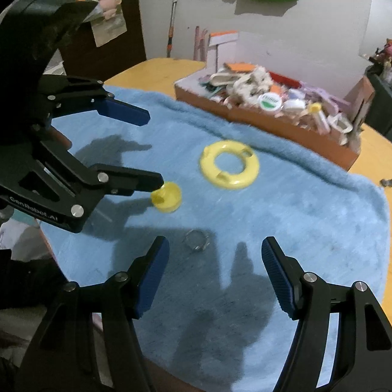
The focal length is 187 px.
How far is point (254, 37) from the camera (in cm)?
28.2
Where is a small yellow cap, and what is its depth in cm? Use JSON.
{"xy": [167, 197], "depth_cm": 17.6}
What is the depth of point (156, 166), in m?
0.214
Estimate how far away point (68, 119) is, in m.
0.289
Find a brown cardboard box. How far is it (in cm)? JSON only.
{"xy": [276, 125], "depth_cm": 20.2}
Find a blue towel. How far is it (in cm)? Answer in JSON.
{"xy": [306, 211], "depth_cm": 18.2}
